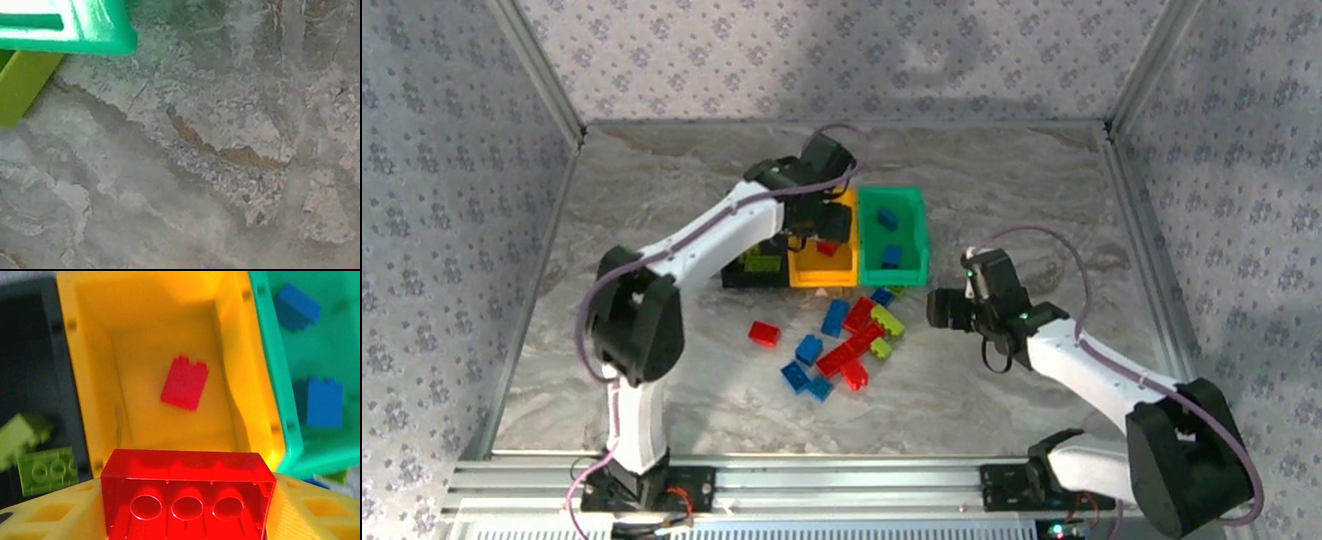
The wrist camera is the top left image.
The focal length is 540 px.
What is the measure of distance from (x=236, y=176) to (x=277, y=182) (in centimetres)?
1.2

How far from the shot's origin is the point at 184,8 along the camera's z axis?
0.550ft

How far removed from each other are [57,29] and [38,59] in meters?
0.03

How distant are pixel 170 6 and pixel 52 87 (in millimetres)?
46

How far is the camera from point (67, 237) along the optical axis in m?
0.17

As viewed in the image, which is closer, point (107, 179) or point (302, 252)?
point (302, 252)

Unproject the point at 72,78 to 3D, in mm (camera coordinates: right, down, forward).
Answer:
(-33, -18, 177)

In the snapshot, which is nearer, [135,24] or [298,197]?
[298,197]

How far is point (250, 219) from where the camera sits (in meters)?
0.15

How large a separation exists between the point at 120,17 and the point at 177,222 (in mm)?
61

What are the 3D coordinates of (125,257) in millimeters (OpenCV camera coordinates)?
(-15, 35, 164)

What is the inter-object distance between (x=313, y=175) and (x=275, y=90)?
0.087 ft

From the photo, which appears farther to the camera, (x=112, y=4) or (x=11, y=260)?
(x=11, y=260)

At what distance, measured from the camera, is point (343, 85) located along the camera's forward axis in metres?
0.15

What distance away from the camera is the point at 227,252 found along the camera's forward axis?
154 mm

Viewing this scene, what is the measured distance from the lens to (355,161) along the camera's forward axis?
0.474 feet

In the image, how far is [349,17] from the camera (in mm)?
150

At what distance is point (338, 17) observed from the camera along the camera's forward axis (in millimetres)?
151

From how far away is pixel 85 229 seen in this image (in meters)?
0.17

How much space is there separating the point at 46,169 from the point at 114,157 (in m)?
0.02

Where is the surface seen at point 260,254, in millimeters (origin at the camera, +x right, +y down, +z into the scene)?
(22, 33, 150)
